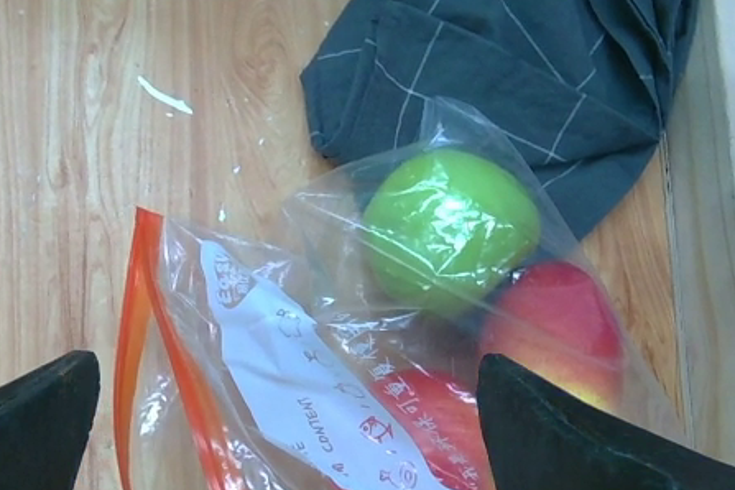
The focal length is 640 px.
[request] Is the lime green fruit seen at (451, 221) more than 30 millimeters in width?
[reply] yep
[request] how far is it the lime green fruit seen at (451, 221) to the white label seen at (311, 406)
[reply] 99 millimeters
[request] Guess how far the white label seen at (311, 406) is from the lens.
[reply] 241 millimeters
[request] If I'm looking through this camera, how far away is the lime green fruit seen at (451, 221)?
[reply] 271 millimeters
